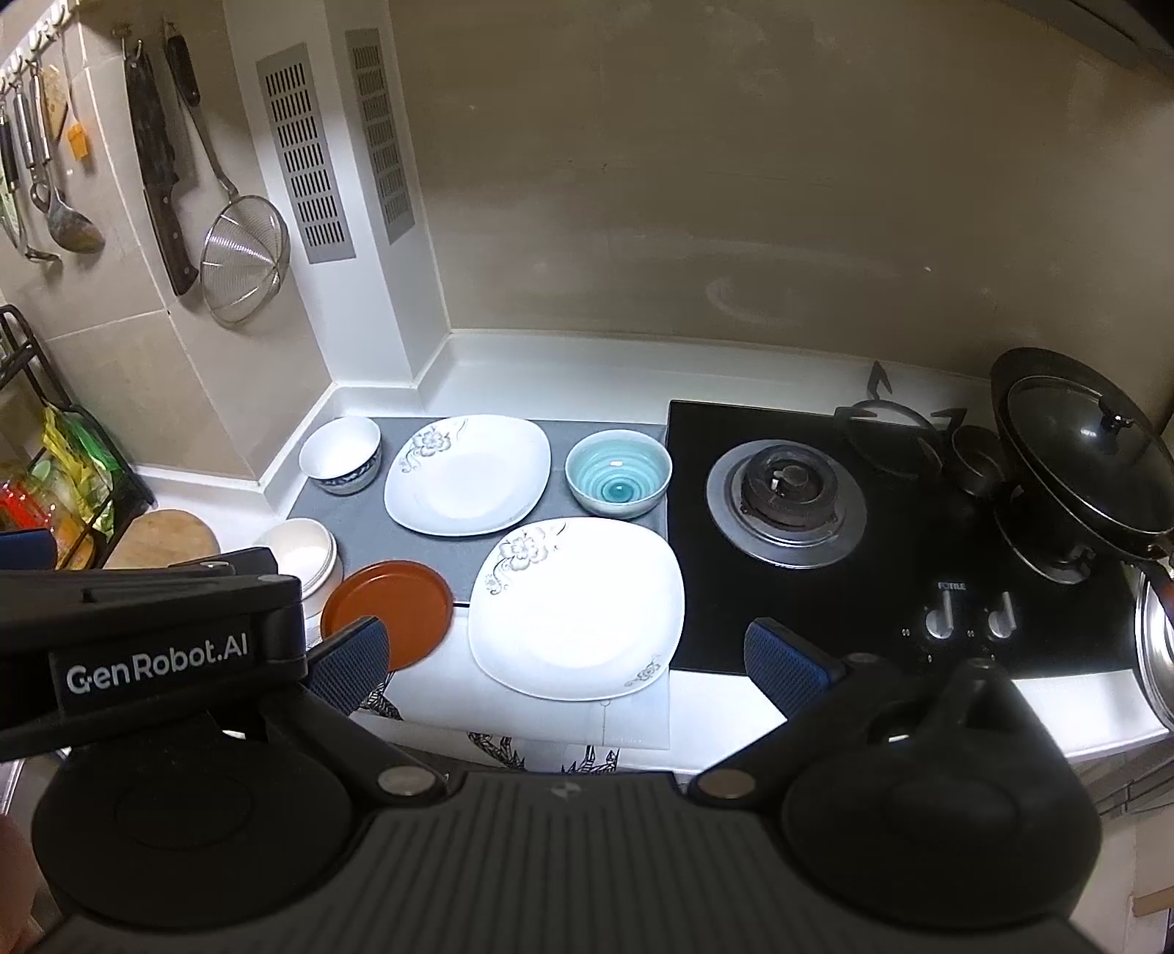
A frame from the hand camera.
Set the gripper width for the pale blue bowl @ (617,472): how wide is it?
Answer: 0.124 metres
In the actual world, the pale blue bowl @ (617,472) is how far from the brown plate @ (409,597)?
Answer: 0.289 metres
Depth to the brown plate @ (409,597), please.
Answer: 0.573 metres
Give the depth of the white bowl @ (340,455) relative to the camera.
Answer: 0.668 metres
